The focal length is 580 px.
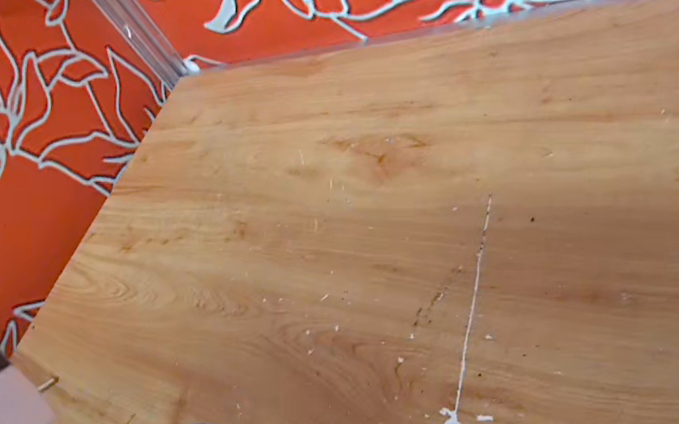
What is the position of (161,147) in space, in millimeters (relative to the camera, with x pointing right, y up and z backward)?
(-253, 85, -789)

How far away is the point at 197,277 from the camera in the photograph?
589 mm

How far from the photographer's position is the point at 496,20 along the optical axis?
2.007 ft

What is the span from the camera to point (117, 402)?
0.539 metres

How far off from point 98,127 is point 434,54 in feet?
1.637

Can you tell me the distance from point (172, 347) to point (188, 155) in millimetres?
272

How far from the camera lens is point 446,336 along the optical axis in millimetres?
423

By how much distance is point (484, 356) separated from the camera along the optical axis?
40.1 cm

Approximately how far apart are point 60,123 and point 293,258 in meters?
0.448

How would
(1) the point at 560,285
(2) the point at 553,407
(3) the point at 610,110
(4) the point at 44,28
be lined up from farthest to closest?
1. (4) the point at 44,28
2. (3) the point at 610,110
3. (1) the point at 560,285
4. (2) the point at 553,407

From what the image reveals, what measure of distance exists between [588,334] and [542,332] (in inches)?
1.03

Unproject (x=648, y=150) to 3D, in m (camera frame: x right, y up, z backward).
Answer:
(0.209, 0.039, -0.436)

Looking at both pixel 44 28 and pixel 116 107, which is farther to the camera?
pixel 116 107

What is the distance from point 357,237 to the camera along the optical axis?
0.517 m

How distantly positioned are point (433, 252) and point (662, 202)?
0.500 ft

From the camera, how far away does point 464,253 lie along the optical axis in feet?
1.494

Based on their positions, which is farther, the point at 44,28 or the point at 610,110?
the point at 44,28

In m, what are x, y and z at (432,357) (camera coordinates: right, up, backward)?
(0.062, -0.097, -0.418)

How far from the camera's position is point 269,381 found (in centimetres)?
47.1

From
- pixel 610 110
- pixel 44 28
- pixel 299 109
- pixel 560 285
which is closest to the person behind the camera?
pixel 560 285

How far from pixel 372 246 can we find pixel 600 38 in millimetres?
246

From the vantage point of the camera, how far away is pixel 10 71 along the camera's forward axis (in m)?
0.715

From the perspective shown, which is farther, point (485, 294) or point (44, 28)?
point (44, 28)
